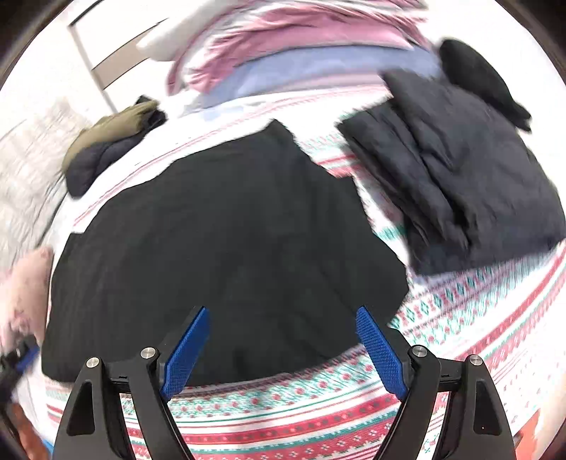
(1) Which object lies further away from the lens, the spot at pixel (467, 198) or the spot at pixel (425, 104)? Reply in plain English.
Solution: Ranking the spot at pixel (467, 198) and the spot at pixel (425, 104) by depth, the farther comes out as the spot at pixel (425, 104).
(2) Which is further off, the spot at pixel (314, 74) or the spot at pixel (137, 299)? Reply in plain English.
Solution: Measured from the camera, the farther of the spot at pixel (314, 74) and the spot at pixel (137, 299) is the spot at pixel (314, 74).
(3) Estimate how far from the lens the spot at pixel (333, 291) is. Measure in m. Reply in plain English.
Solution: Measured from the camera, the spot at pixel (333, 291) is 0.176 metres away.
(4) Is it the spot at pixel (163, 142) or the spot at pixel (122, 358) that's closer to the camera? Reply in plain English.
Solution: Comparing the spot at pixel (163, 142) with the spot at pixel (122, 358), the nearer to the camera is the spot at pixel (122, 358).
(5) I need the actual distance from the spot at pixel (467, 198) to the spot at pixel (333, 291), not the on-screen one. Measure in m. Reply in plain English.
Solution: Taking depth into account, the spot at pixel (467, 198) and the spot at pixel (333, 291) are 0.159 metres apart.
